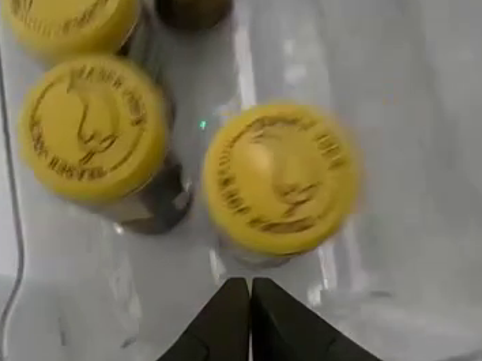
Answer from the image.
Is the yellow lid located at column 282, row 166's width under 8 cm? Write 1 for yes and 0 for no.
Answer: 1
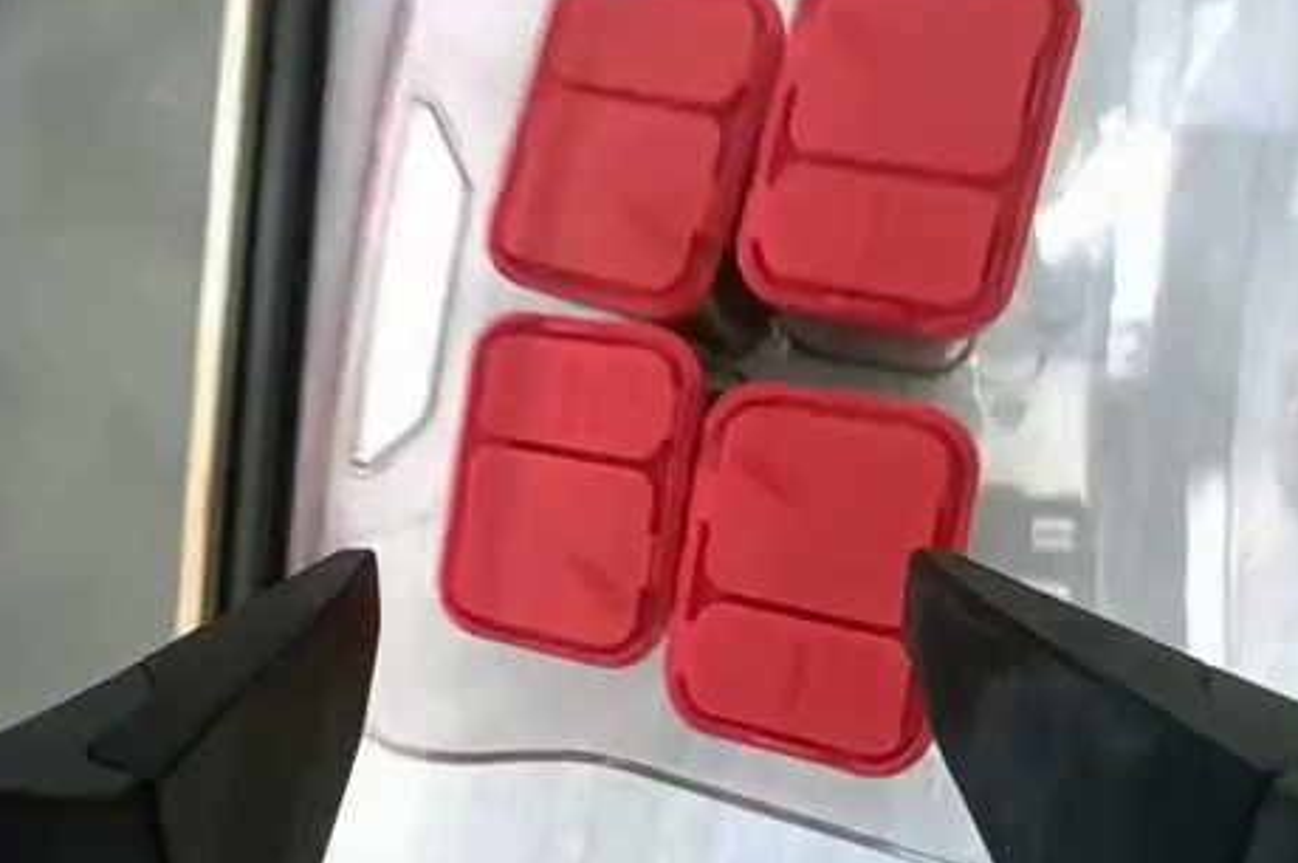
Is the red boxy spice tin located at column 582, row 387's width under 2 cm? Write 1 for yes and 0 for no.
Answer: 0
